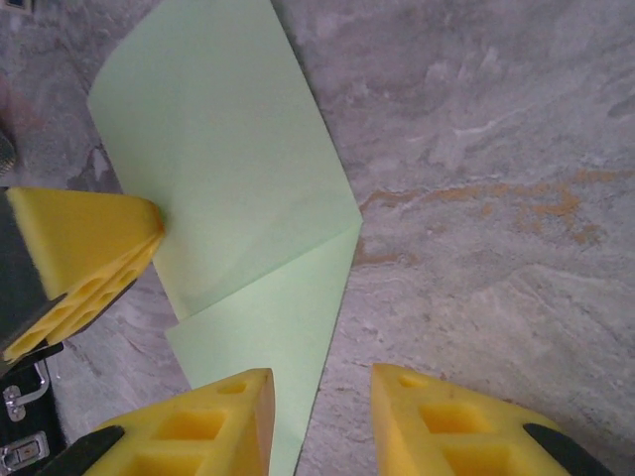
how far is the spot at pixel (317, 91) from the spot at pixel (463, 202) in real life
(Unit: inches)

2.1 inches

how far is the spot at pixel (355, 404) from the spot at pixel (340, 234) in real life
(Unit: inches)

2.1 inches

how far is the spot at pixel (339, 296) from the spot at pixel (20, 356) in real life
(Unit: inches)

4.3 inches

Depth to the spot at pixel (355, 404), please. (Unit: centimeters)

12.0 centimeters

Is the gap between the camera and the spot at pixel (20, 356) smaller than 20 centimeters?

Yes

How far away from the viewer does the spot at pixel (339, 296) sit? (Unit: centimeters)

11.8 centimeters

